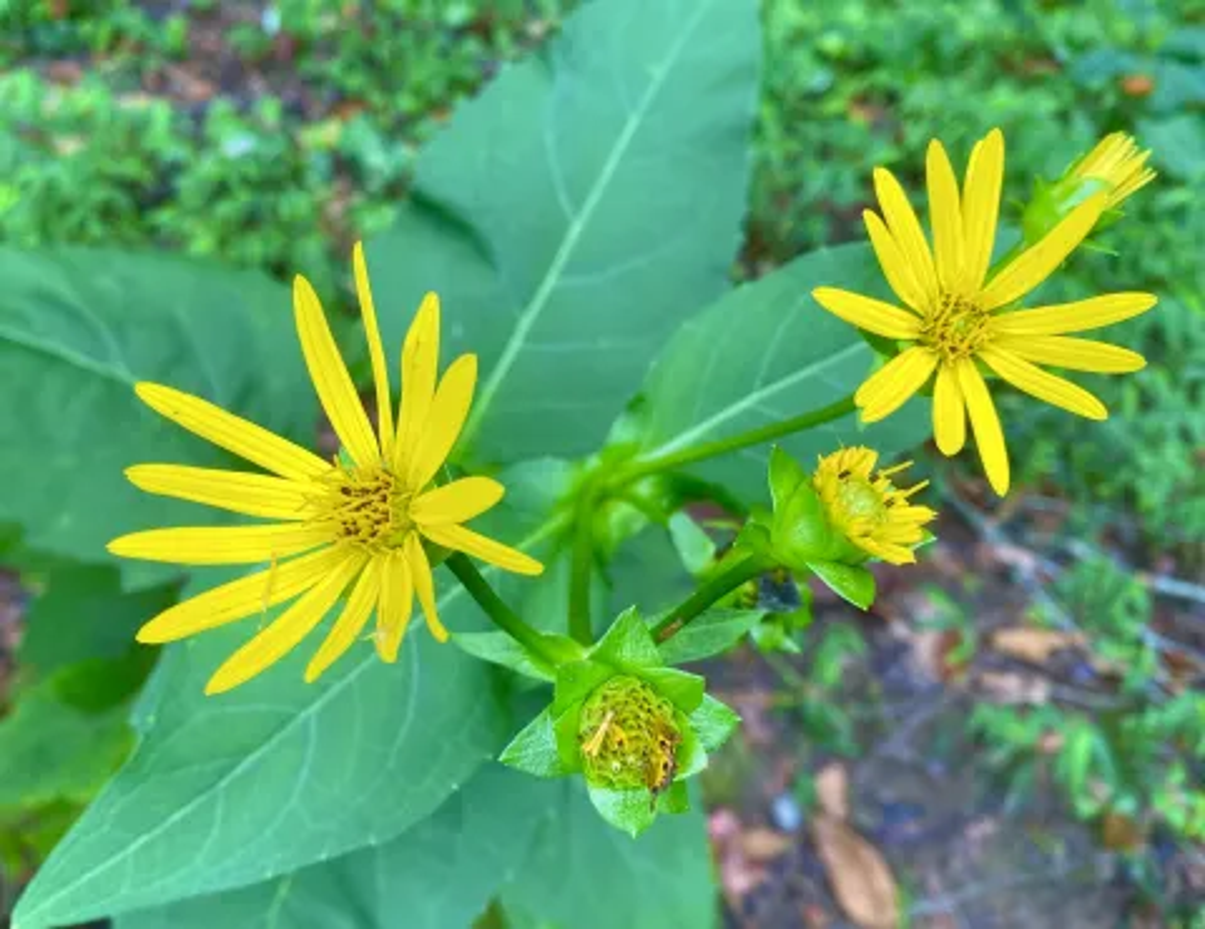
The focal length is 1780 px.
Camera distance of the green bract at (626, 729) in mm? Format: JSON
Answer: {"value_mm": 256}
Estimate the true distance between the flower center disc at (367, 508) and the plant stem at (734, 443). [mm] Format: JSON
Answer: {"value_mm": 62}
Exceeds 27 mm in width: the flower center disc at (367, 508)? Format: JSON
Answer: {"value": false}
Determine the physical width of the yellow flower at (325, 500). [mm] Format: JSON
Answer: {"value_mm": 66}
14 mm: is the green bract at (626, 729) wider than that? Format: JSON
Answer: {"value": true}
